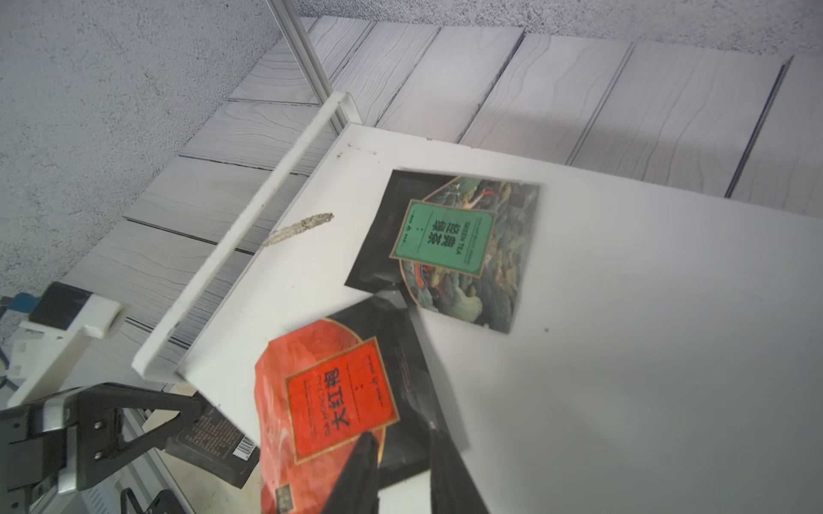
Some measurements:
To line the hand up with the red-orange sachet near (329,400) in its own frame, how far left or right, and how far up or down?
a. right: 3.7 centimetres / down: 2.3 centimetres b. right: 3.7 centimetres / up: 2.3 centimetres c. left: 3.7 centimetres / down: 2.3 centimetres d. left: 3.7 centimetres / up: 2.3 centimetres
c
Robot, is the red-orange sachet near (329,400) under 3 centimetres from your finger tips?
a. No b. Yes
a
